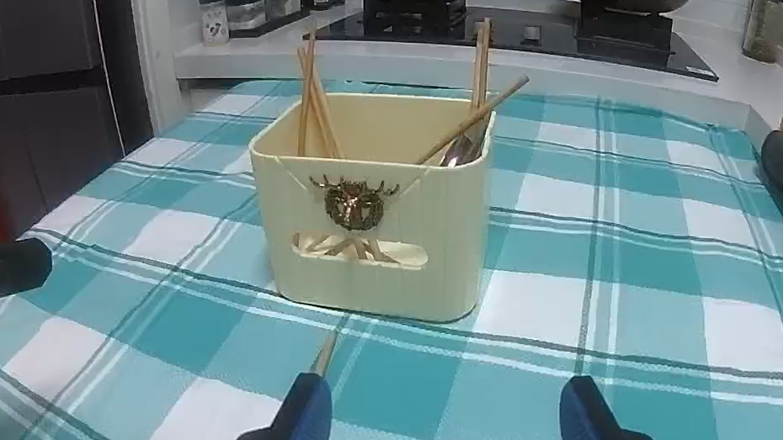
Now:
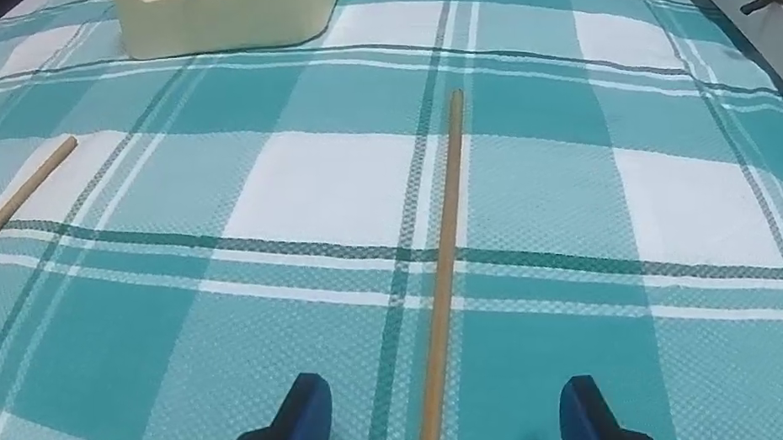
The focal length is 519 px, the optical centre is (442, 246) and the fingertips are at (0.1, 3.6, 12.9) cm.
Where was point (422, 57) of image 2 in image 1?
[567, 361]
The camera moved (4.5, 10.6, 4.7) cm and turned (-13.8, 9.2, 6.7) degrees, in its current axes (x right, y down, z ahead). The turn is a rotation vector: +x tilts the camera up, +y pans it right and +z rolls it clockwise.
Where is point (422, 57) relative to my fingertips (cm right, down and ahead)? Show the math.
Same point in image 1: (567, 361)
Lens distortion: too large to triangulate
Depth ~ 31.0 cm
Right of the camera ~ -1.3 cm
Down from the camera ~ -11.9 cm
From the fingertips = (right, down, depth) - fingertips = (-1.3, -11.9, 31.0) - (0.1, 3.6, 12.9) = (-1.4, -15.5, 18.1) cm
Is that point where the fingertips would close? no
